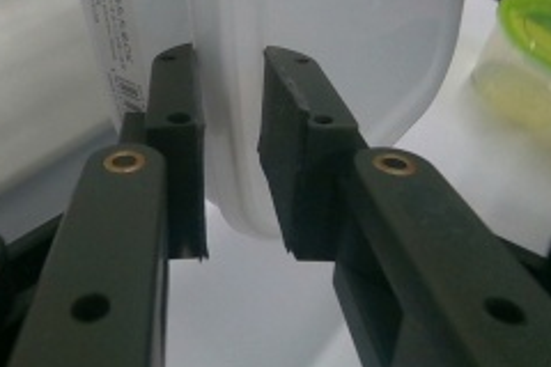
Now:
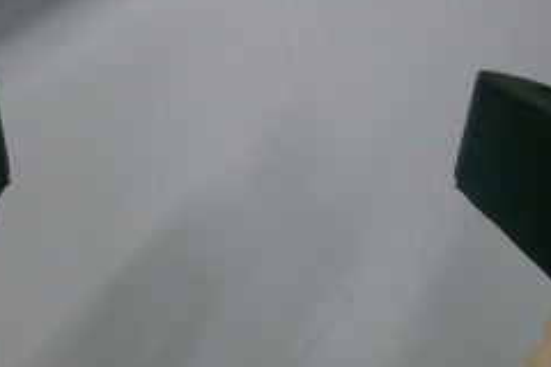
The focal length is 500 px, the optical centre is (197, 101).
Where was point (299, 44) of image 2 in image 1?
[220, 331]
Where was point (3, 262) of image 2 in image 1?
out of view
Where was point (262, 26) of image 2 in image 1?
[192, 308]
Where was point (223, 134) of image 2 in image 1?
out of view
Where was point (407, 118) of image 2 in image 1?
out of view
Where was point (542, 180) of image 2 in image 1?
on the gripper
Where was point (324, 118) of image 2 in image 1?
out of view
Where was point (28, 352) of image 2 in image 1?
out of view
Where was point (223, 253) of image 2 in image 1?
out of view
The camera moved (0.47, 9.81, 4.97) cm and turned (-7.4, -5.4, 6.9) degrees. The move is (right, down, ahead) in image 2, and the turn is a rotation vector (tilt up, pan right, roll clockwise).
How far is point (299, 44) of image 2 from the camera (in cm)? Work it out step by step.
In image 1: (220, 331)
Lens distortion: small
With the camera's turn undone = (220, 331) rotated by (7.4, 5.4, -6.9) degrees = (288, 252)
Shift in y = 252 − 44 = 208 px
Pixels from centre = 252 − 101 = 151 px
Depth = (focal length × move down − pixels from centre × move ahead) / shift = (500 × 9.81 − 151 × 4.97) / 208 = (4905 − 750.47) / 208 = 4154.53 / 208 = 20.0 cm
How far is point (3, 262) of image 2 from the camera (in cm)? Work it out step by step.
In image 1: out of view, so can't triangulate
Estimated depth ≈ 14.7 cm
